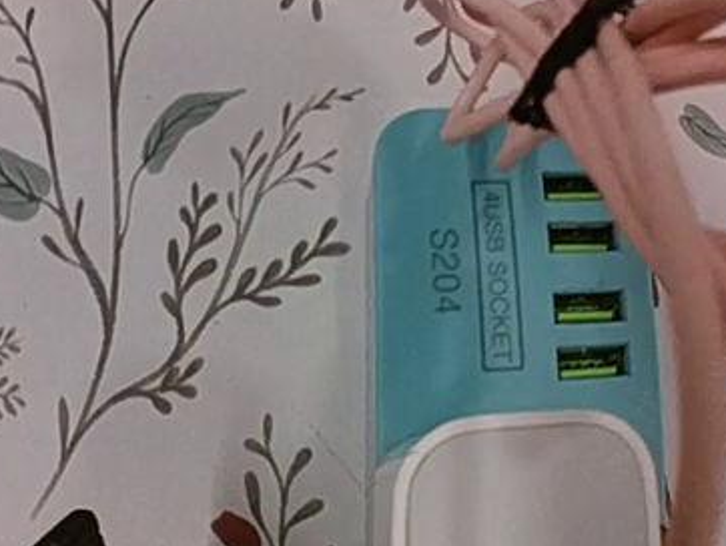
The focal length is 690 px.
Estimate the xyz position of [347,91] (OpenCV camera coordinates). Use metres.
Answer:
(-0.003, -0.042, 0.153)

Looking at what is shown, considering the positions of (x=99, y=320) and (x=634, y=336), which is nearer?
(x=634, y=336)

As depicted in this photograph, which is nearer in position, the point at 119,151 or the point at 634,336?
the point at 634,336

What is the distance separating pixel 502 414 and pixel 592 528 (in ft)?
0.07

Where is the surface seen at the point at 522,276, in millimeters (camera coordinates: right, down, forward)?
(26, 1, 110)

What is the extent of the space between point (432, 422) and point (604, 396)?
2.9 cm

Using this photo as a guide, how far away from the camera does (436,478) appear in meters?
0.10

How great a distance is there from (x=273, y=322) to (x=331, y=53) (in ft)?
0.21

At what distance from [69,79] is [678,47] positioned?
0.459ft

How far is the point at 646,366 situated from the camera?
0.11m

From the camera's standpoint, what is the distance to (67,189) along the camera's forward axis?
0.14 metres

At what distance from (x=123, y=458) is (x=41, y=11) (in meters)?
0.12

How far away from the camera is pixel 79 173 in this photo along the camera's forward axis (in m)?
0.15

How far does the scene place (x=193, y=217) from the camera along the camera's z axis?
14.5 centimetres

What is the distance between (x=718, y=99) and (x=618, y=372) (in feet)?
0.30

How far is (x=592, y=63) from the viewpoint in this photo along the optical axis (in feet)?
0.21

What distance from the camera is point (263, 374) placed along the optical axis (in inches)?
5.41

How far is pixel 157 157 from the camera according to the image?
148 millimetres

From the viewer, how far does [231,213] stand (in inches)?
5.72

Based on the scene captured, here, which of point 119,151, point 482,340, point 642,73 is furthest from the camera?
point 119,151

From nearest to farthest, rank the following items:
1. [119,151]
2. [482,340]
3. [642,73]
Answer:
[642,73]
[482,340]
[119,151]

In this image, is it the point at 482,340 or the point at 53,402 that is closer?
the point at 482,340

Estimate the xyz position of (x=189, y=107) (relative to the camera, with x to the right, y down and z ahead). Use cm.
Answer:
(-4.0, -3.8, 15.1)
